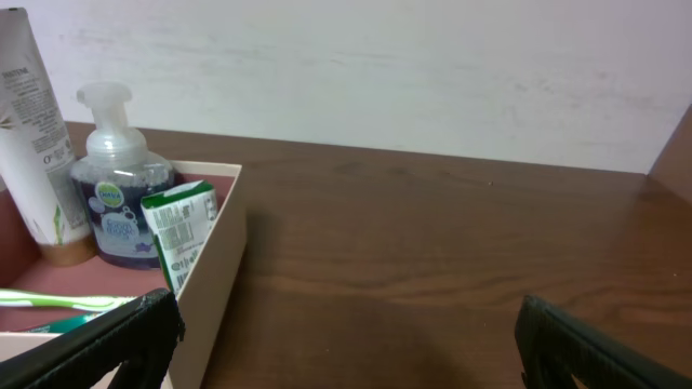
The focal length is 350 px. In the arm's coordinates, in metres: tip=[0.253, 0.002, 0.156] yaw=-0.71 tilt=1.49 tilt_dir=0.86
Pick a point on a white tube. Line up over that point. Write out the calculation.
White tube: at (37, 156)
Going straight down, the gripper lands: below the picture
Error right in the picture ≈ -0.237 m
Error up in the picture ≈ 0.182 m
Picture right, in the arm's axes = (cos(yaw), sin(yaw)) = (cos(-0.71), sin(-0.71)) = (0.758, -0.652)
Picture up, in the arm's axes = (-sin(yaw), cos(yaw)) = (0.652, 0.758)
Move = error right × picture right + error up × picture up = -0.237 × (0.758, -0.652) + 0.182 × (0.652, 0.758) = (-0.061, 0.292) m
New position = tip + move = (0.253, 0.002) + (-0.061, 0.292) = (0.192, 0.294) m
Length of the move = √((-0.061)² + 0.292²) = 0.298 m
Lined up to begin with (within 0.02 m)? 0.298 ≥ 0.02, so no
